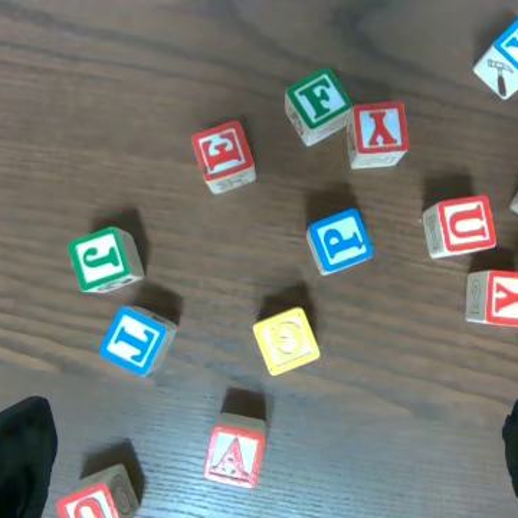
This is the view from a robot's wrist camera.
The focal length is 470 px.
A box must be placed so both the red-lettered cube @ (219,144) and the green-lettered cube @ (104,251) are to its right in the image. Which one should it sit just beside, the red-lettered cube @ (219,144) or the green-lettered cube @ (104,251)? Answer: the green-lettered cube
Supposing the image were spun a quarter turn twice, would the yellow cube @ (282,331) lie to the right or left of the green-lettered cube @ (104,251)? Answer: left
